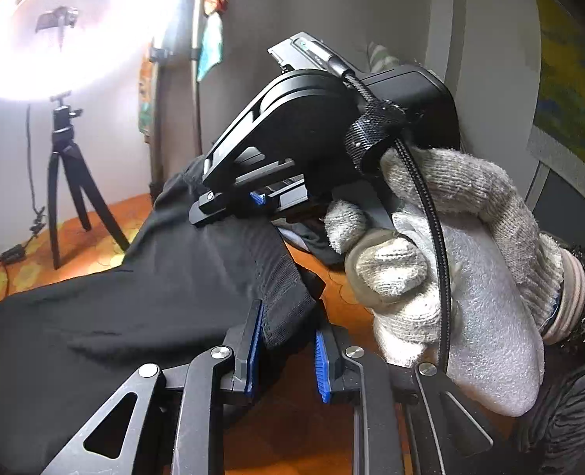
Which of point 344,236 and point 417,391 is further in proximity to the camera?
point 344,236

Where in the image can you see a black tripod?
(73,186)

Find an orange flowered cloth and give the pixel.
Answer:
(355,313)

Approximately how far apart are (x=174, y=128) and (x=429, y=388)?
0.476 metres

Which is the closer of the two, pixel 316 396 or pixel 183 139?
pixel 316 396

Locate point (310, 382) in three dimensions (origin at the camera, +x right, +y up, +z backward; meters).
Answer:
(0.015, -0.116, -0.167)

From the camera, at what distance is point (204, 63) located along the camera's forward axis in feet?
0.830

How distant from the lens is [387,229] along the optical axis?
97 mm

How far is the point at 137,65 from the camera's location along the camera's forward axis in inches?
9.96

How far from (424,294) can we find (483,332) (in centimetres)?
3.0

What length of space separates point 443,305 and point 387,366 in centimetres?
2.9

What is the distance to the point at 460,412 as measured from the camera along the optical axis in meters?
0.044

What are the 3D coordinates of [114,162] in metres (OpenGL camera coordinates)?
(-0.310, 0.134, -0.322)

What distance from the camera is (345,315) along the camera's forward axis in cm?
23.2

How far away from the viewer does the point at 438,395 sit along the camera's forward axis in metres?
0.051

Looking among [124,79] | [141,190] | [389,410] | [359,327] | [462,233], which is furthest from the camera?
[141,190]

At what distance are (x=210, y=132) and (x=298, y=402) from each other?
458 mm

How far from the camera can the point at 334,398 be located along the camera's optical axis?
6.3 centimetres

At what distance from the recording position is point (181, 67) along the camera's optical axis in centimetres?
27.3
